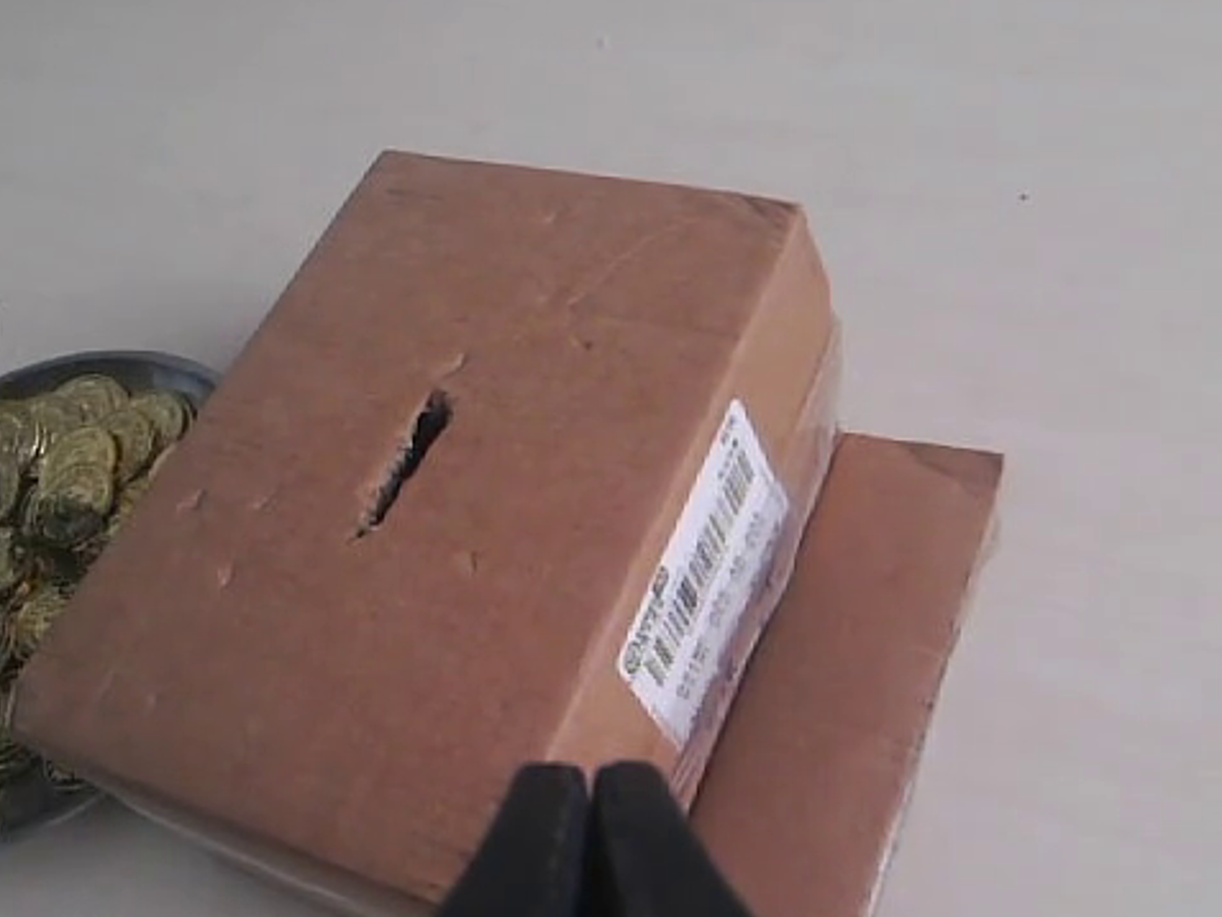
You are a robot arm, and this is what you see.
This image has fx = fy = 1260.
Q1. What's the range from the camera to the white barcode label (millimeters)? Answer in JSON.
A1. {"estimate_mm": 309}

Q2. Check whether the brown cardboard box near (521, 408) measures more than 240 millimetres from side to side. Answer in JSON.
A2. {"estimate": false}

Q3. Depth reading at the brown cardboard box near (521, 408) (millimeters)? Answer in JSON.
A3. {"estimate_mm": 306}

